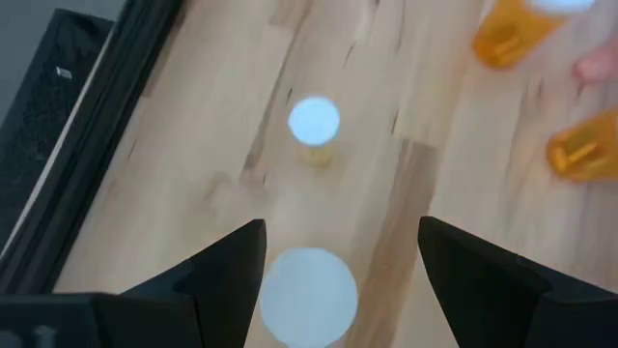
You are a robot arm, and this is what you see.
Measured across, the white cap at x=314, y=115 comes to 0.027m.
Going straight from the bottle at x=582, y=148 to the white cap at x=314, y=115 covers 0.188m.
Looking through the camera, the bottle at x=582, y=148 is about 0.209m away.
